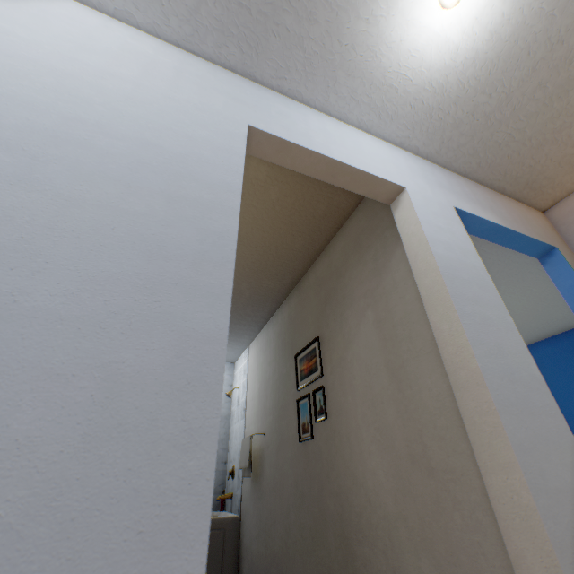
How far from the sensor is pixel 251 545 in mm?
2557

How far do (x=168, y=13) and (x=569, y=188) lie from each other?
2541 millimetres

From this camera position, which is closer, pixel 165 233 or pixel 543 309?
pixel 165 233

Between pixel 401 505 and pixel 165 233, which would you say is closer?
pixel 165 233

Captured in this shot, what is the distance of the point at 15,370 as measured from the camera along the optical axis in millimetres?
459

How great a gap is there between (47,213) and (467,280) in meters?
1.37

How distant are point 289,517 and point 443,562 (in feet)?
4.44

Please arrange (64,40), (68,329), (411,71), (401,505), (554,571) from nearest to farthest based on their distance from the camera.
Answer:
(68,329), (554,571), (64,40), (401,505), (411,71)

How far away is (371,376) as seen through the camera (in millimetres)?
1524

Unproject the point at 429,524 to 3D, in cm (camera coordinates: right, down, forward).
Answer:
(53, 88, 107)

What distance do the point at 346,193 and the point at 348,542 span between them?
1.97 meters

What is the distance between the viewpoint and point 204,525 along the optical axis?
45 centimetres

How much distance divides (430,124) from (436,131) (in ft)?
0.21

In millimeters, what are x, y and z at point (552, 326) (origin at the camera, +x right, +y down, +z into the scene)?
(3482, 523, 3758)

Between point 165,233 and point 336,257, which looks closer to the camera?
point 165,233

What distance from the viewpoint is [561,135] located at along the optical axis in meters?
1.63

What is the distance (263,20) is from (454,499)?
6.47ft

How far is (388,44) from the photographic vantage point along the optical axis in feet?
4.14

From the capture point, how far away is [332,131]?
1.42 m

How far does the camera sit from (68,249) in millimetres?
596

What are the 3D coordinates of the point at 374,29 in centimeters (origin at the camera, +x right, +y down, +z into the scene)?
(37, -109, 122)

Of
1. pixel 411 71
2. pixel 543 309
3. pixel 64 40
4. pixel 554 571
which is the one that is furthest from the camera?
pixel 543 309

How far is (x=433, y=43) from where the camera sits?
4.15 ft
